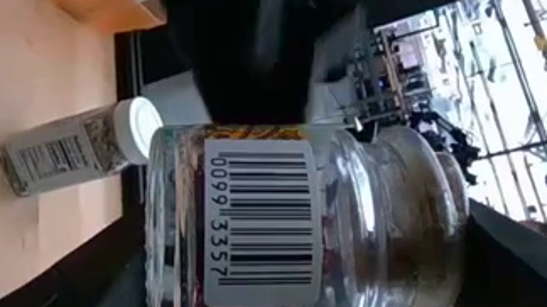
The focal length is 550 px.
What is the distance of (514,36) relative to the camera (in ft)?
12.947

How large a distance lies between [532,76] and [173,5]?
14.017 feet

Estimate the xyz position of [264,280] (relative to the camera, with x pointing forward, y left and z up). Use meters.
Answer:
(0.087, 0.002, -0.020)

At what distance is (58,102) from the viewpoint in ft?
1.466

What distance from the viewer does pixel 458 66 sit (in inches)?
155.29

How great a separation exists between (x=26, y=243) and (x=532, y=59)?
4131 millimetres

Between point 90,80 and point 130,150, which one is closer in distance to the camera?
point 130,150

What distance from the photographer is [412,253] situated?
3.69 inches

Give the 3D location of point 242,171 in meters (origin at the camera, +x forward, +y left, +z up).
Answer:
(0.091, 0.005, -0.003)

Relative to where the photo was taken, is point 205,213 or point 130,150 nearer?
point 205,213

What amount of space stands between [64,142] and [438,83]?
383.7 cm

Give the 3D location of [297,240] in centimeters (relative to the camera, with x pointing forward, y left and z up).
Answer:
(8.8, -0.4, -1.4)

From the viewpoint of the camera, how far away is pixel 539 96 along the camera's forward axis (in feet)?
12.665

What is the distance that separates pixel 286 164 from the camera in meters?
0.093

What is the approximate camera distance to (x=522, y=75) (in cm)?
384.8

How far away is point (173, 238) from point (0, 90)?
0.354m

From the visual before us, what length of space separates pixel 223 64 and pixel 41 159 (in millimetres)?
315

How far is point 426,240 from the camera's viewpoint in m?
0.094

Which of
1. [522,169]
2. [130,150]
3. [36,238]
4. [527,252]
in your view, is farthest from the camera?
[522,169]

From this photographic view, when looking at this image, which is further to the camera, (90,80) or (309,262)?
(90,80)

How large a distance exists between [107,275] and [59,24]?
45.6cm

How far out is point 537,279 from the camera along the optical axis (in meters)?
0.073

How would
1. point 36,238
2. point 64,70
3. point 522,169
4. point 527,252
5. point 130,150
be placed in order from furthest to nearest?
point 522,169 → point 64,70 → point 36,238 → point 130,150 → point 527,252
